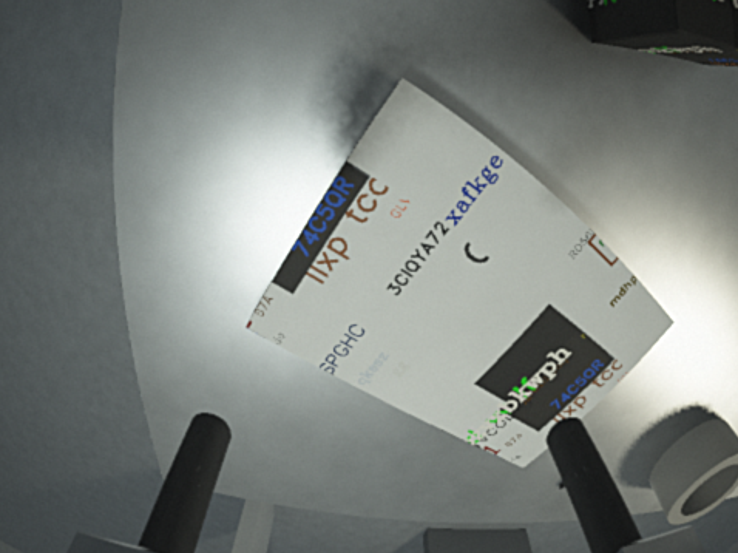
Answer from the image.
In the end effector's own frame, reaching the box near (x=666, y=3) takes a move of 0.10 meters right, 0.13 meters up and 0.06 meters forward.
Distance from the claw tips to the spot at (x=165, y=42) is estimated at 0.21 meters.
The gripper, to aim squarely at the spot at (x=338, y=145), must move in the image up.
